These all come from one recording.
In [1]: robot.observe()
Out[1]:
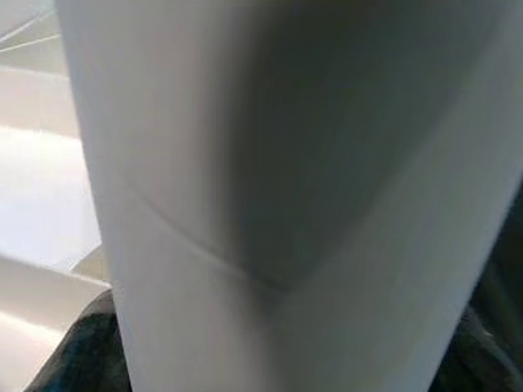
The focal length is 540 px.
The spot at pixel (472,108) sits 2.0 inches from the camera.
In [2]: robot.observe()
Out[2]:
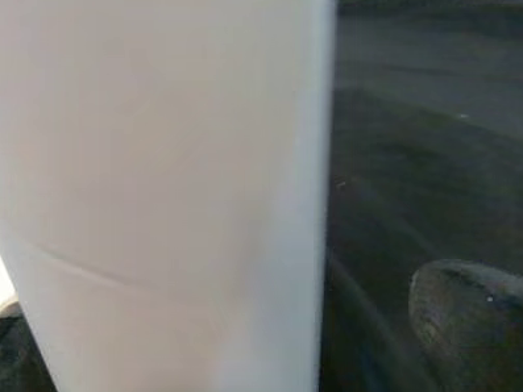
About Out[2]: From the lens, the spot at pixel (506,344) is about 3.0 inches away.
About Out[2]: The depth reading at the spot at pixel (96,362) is 2.5 inches.
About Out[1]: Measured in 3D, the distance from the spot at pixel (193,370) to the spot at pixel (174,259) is 0.5 inches.
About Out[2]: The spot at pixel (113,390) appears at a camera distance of 2.5 inches.
